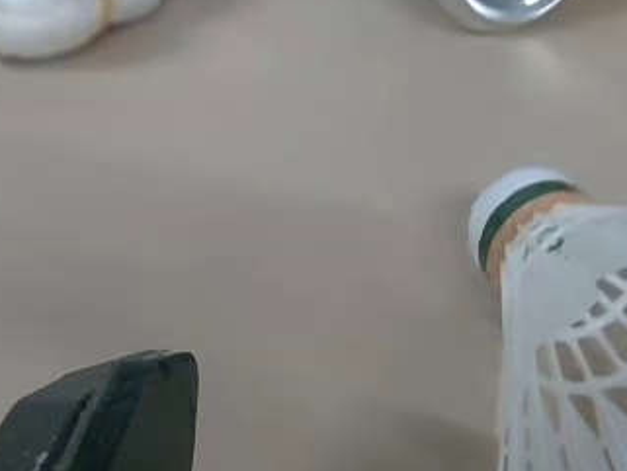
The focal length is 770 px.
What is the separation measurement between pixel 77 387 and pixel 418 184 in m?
0.116

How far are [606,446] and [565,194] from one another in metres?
0.049

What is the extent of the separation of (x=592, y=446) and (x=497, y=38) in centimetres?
14.7

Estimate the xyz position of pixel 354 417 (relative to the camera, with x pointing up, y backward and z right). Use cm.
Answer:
(-3.1, -13.0, 0.7)

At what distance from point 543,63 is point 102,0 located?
0.128m

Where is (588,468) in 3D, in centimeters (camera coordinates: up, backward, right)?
(-3.8, -11.9, 4.5)

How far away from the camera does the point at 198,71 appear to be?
0.228 metres

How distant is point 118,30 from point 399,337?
6.16 inches

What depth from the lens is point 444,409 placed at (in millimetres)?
131

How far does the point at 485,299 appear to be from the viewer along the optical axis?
5.94 inches

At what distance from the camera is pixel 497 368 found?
5.46 inches

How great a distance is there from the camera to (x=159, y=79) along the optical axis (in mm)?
227

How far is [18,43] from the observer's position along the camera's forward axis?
23.3 centimetres

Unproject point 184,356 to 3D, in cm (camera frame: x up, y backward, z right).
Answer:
(-1.4, -9.0, -1.5)

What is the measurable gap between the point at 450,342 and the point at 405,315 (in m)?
0.011

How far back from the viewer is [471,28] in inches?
9.23

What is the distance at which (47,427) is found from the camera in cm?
6.9

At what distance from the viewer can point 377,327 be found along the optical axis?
0.146m

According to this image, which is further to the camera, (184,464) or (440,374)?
(440,374)
